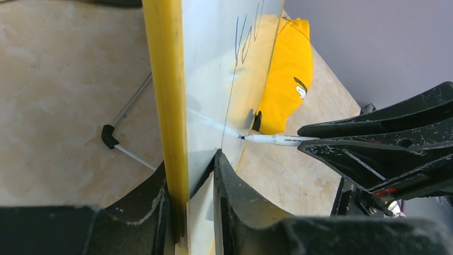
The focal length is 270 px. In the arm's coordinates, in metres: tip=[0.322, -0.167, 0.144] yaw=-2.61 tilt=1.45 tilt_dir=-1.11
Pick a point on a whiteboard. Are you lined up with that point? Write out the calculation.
Whiteboard: pixel (232, 4)
Going straight down, the gripper lands at: (195, 160)
Gap right in the image: about -0.025 m (measured in the arm's xy plane; from this camera angle, the point appears right of the landing spot)
Gap up in the image: about 0.029 m
Image right, in the arm's axes = (cos(yaw), sin(yaw)) = (cos(-2.61), sin(-2.61)) = (-0.862, -0.507)
Image up, in the arm's axes = (-sin(yaw), cos(yaw)) = (0.507, -0.862)
Move = gap right * image right + gap up * image up = -0.025 * (-0.862, -0.507) + 0.029 * (0.507, -0.862) = (0.036, -0.012) m
Target = tip + move = (0.322, -0.167) + (0.036, -0.012) = (0.358, -0.179) m
Length of the move = sqrt(0.036^2 + (-0.012)^2) = 0.038 m
Lined up (within 0.02 m)? 0.038 >= 0.02, so no
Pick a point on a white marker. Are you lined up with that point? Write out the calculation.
White marker: pixel (291, 142)
Going straight down, the gripper lands at: (195, 160)
Gap right in the image: about 0.123 m
Gap up in the image: about 0.059 m
Image right, in the arm's axes = (cos(yaw), sin(yaw)) = (cos(-2.61), sin(-2.61)) = (-0.862, -0.507)
Image up, in the arm's axes = (-sin(yaw), cos(yaw)) = (0.507, -0.862)
Move = gap right * image right + gap up * image up = 0.123 * (-0.862, -0.507) + 0.059 * (0.507, -0.862) = (-0.076, -0.113) m
Target = tip + move = (0.322, -0.167) + (-0.076, -0.113) = (0.246, -0.280) m
Length of the move = sqrt((-0.076)^2 + (-0.113)^2) = 0.136 m
Lined up (within 0.02 m)? 0.136 >= 0.02, so no
